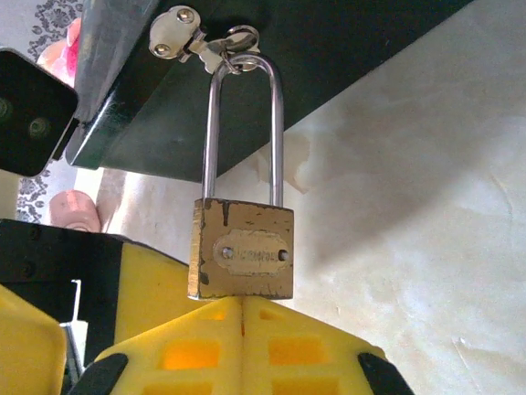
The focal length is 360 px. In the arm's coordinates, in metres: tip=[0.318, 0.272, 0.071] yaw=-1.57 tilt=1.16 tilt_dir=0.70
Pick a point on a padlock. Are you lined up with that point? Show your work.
Padlock: at (240, 249)
Spot straight below the gripper: (240, 315)
Gap right in the picture ~ 0.004 m
Gap up in the picture ~ 0.016 m
Picture right, in the arm's axes = (cos(yaw), sin(yaw)) = (cos(-1.57), sin(-1.57)) = (0.001, -1.000)
Picture up, in the arm's axes = (-sin(yaw), cos(yaw)) = (1.000, 0.001)
Move = gap right * picture right + gap up * picture up = 0.004 * (0.001, -1.000) + 0.016 * (1.000, 0.001) = (0.016, -0.004) m
New position = tip + move = (0.318, 0.272) + (0.016, -0.004) = (0.334, 0.268) m
Distance to move = sqrt(0.016**2 + (-0.004)**2) = 0.016 m
Lined up (within 0.02 m)? 0.016 < 0.02, so yes
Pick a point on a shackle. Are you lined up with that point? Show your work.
Shackle: at (211, 139)
Spot straight below the gripper: (240, 315)
Gap right in the picture ~ -0.002 m
Gap up in the picture ~ 0.048 m
Picture right, in the arm's axes = (cos(yaw), sin(yaw)) = (cos(-1.57), sin(-1.57)) = (0.001, -1.000)
Picture up, in the arm's axes = (-sin(yaw), cos(yaw)) = (1.000, 0.001)
Move = gap right * picture right + gap up * picture up = -0.002 * (0.001, -1.000) + 0.048 * (1.000, 0.001) = (0.048, 0.002) m
New position = tip + move = (0.318, 0.272) + (0.048, 0.002) = (0.366, 0.274) m
Distance to move = sqrt(0.048**2 + 0.002**2) = 0.048 m
Lined up (within 0.02 m)? 0.048 >= 0.02, so no
